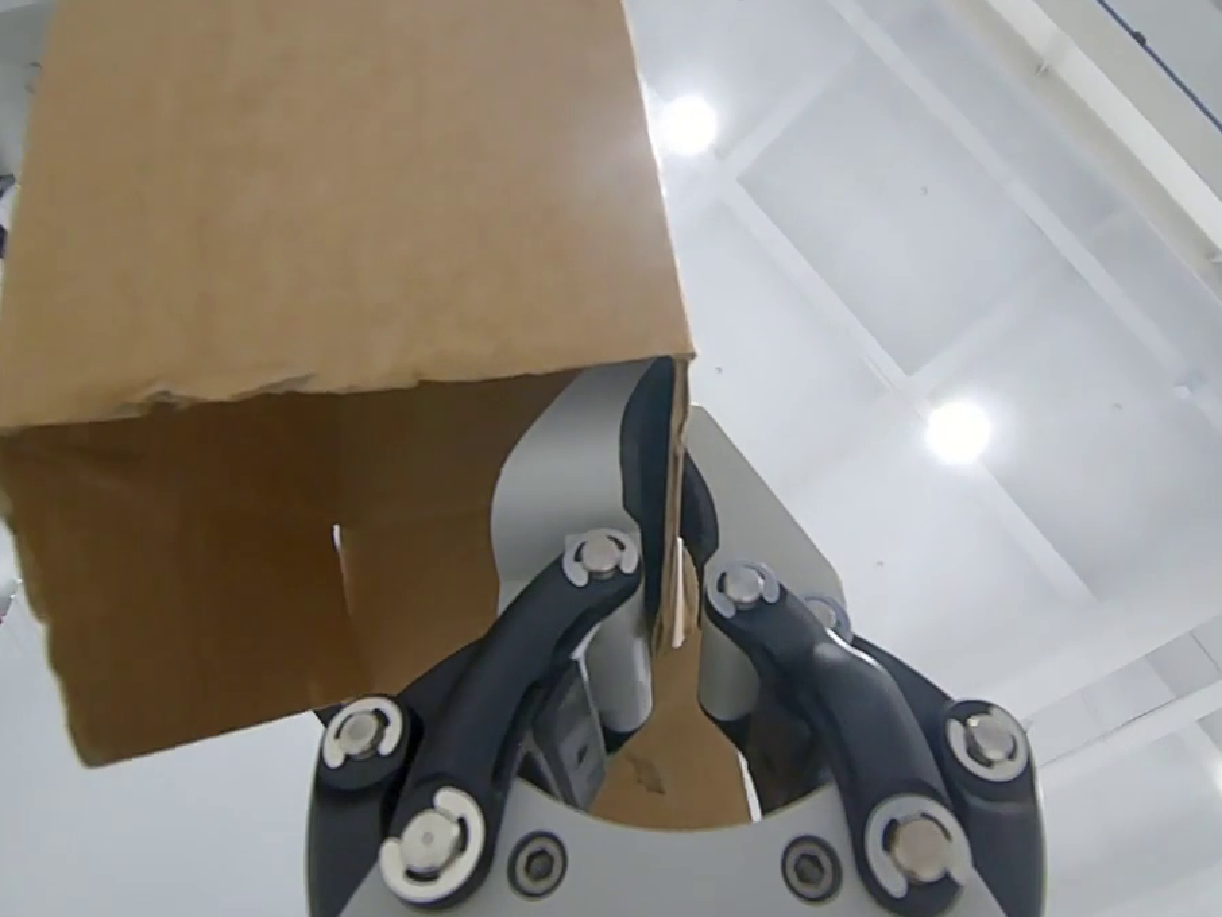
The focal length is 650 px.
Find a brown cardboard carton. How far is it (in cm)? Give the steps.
Pixel: (336, 205)
Edges: (4, 279), (652, 151)
Size in the image = sqrt((652 - 4)^2 + (279 - 151)^2) = 661 px
Actual size ≈ 10.4 cm
Depth = focal length * actual size / size in the image = 650 * 10.4 / 661 = 10.2 cm
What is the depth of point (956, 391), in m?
4.694
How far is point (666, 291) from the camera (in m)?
0.104
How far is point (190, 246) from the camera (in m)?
0.098
